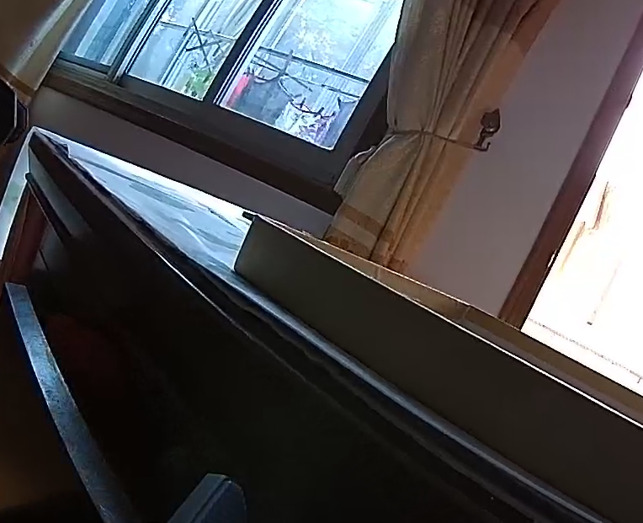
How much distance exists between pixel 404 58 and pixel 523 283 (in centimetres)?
57.9

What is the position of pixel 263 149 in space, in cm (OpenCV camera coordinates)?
(-15.9, -28.9, 132.4)

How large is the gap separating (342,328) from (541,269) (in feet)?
3.16

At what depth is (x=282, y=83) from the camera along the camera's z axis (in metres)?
1.45

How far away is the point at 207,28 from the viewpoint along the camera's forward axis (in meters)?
1.60

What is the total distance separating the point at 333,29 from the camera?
4.649 ft

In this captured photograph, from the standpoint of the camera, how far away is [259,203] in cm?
129.0

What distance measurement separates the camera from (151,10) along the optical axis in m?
1.68

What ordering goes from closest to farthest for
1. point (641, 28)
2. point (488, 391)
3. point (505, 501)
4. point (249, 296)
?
point (505, 501) < point (488, 391) < point (249, 296) < point (641, 28)

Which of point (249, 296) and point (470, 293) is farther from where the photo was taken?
point (470, 293)

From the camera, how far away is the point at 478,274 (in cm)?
109.5

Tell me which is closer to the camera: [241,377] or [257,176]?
[241,377]

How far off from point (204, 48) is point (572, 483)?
67.54 inches

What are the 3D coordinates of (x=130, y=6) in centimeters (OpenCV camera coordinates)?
(-78.5, -97.2, 172.6)

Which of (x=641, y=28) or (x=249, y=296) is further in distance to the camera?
(x=641, y=28)

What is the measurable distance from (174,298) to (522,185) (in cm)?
99.1

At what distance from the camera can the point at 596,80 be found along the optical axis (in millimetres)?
1042

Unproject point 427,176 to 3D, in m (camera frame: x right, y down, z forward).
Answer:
(0.219, -0.183, 1.081)

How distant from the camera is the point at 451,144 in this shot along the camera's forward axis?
109.1 cm

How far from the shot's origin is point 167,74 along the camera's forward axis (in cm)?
162.4

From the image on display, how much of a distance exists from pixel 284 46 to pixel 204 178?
1.530 ft

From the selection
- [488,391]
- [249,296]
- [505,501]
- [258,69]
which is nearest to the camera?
[505,501]

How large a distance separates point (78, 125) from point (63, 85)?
8.56 inches
